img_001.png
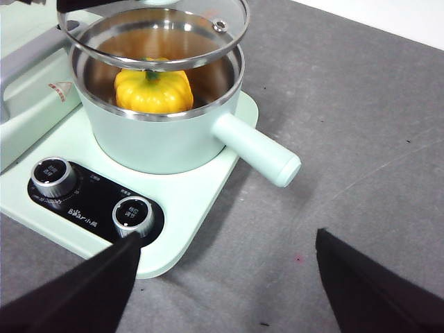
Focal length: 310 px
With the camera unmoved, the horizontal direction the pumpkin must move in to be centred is right.
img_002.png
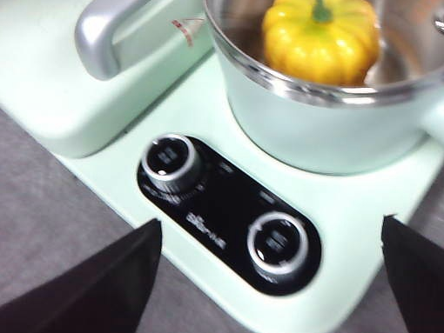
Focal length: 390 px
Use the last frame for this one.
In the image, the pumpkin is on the right.
